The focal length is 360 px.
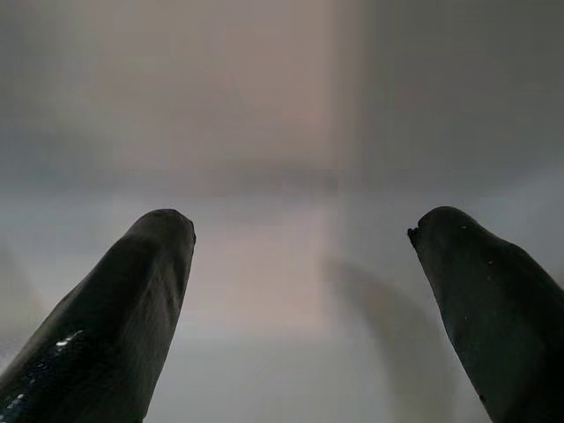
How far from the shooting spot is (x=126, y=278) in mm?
65

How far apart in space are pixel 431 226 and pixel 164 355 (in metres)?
0.071

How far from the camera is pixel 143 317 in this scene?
6.5 centimetres

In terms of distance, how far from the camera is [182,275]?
3.46 inches

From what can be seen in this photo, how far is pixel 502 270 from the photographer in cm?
6.9

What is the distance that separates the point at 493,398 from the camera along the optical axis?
6.8 cm

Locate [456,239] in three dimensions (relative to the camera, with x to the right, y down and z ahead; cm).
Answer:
(4.0, 0.7, 8.2)

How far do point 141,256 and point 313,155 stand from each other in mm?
66

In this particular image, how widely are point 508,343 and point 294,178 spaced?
76 millimetres

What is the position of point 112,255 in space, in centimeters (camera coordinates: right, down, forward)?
(-3.3, 0.9, 7.0)

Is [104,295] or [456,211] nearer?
[104,295]

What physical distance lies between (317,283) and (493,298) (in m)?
0.078

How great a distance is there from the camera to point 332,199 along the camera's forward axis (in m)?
0.125

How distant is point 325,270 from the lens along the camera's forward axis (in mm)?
140

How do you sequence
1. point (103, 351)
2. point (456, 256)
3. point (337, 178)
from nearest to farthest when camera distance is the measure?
point (103, 351)
point (456, 256)
point (337, 178)

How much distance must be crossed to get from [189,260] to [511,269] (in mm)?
73

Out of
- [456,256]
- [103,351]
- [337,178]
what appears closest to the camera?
[103,351]

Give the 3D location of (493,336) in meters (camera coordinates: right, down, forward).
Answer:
(0.041, 0.025, 0.068)

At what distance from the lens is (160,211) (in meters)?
0.097

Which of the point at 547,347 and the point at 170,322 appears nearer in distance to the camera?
the point at 547,347

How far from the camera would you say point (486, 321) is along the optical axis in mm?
70
